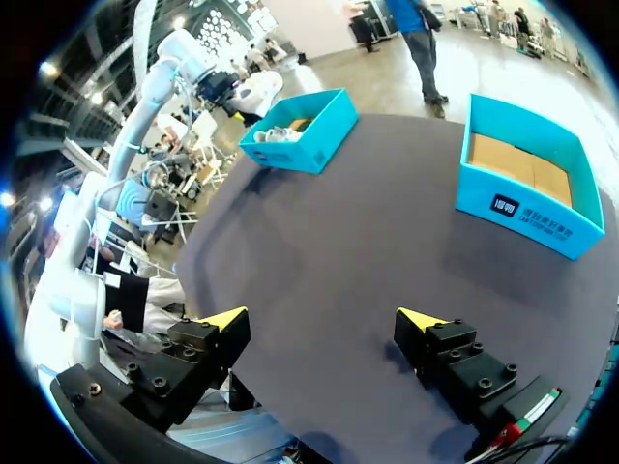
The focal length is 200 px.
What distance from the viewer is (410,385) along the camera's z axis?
0.920 ft

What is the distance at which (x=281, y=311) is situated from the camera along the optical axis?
0.471 m

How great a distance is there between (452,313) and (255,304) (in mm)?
476

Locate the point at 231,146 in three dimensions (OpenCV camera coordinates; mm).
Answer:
(-1726, -1721, 3290)

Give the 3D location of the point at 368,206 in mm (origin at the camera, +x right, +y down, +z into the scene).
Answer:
(113, -77, 488)

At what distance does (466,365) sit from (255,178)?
859 mm

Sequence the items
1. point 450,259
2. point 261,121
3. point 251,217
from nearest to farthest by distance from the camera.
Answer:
point 450,259 → point 251,217 → point 261,121

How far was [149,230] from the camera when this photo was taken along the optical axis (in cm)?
212.3

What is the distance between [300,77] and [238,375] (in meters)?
5.086

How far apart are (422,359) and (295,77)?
5.328 meters

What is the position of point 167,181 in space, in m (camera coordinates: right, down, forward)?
(-2.684, -0.975, 2.666)

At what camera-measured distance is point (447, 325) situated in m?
0.074

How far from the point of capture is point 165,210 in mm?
2064

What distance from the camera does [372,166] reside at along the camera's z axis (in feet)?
1.762

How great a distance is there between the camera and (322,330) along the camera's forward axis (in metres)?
0.408

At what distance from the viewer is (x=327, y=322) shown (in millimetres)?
411

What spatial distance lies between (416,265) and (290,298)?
0.299 m

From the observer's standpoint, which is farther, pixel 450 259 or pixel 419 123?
pixel 419 123

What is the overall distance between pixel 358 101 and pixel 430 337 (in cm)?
274.1

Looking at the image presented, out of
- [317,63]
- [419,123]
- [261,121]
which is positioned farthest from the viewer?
[317,63]

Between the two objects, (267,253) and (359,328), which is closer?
(359,328)

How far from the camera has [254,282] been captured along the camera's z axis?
54.9 centimetres

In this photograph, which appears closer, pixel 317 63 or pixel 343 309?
pixel 343 309
